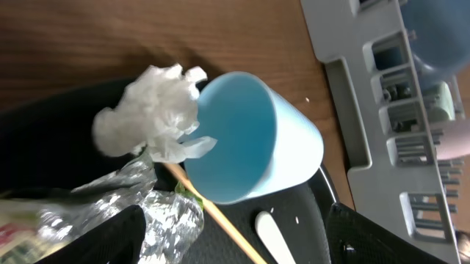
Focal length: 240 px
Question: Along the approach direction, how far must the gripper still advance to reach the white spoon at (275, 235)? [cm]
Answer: Counting only the direction the gripper points, the white spoon at (275, 235) is ahead of the jaw tips by 7.6 centimetres.

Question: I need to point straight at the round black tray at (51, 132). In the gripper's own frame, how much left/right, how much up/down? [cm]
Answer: Aligning the claw with the round black tray at (51, 132) in the end effector's frame takes 9.0 centimetres left and 2.1 centimetres up.

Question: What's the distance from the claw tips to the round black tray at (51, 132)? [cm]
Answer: The round black tray at (51, 132) lies roughly 9.8 centimetres from the fingertips.

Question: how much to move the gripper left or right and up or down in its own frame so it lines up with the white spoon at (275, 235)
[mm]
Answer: The sideways and vertical offset from the gripper's axis to the white spoon at (275, 235) is 35 millimetres right and 100 millimetres down.

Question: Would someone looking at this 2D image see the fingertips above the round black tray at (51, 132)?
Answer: No.

